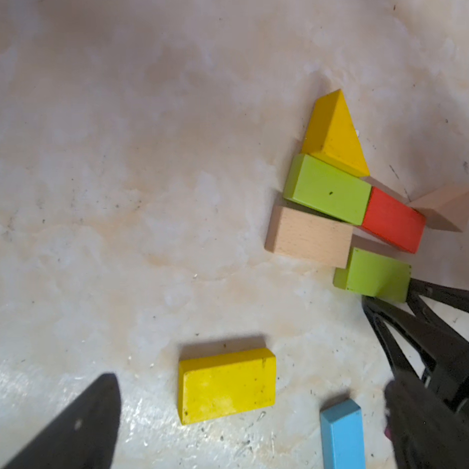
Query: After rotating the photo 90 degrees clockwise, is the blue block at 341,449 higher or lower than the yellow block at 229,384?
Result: lower
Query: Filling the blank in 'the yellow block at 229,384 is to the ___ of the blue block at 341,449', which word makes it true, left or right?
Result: left
